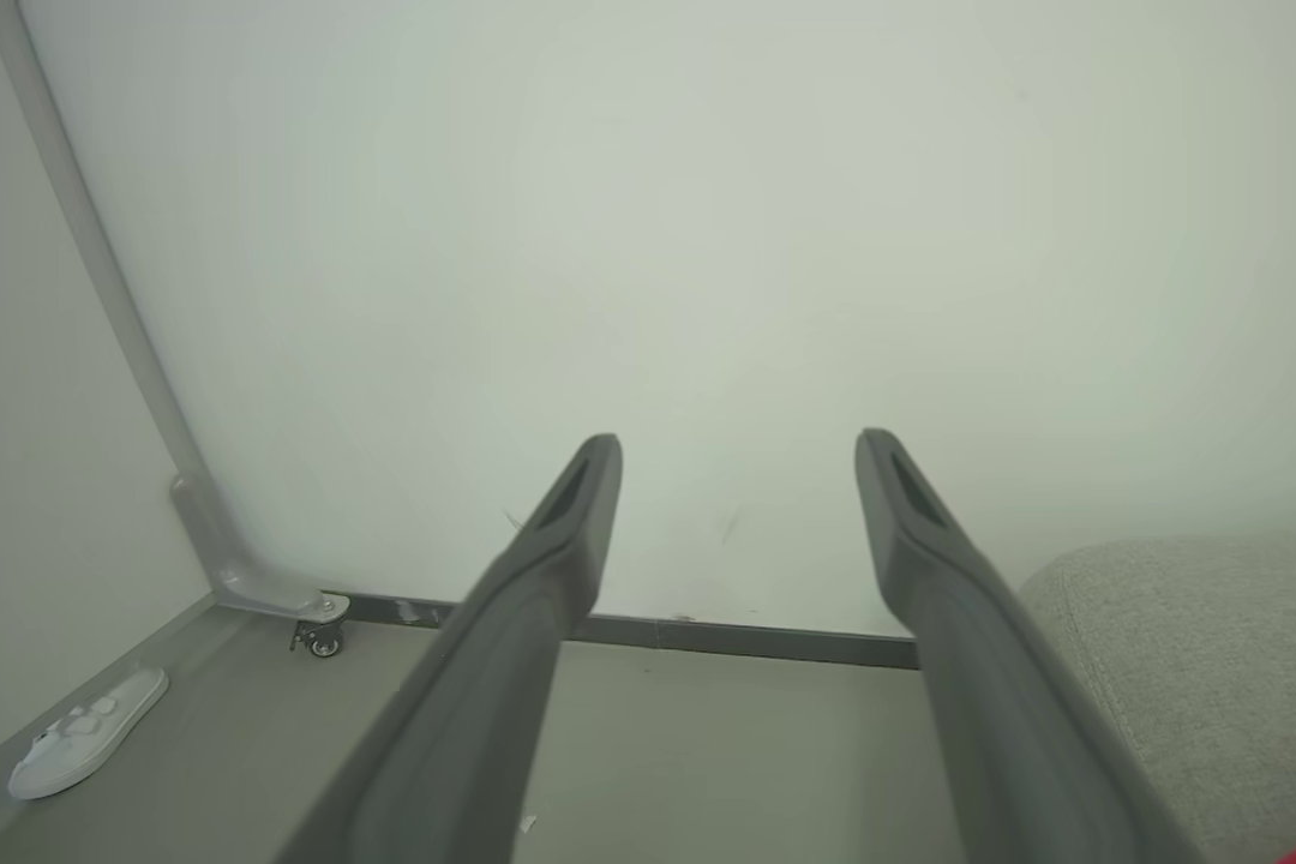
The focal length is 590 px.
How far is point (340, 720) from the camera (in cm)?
68.5
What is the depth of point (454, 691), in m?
0.065
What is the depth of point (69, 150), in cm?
60.6
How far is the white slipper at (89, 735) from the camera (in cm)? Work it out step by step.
Real span: about 6.9 cm
Opposite edges: (71, 710), (106, 760)
Span in the image = sqrt((106 - 71)^2 + (760 - 710)^2) = 61 px
Distance = focal length * real span / span in the image = 590 * 6.9 / 61 = 66.7 cm
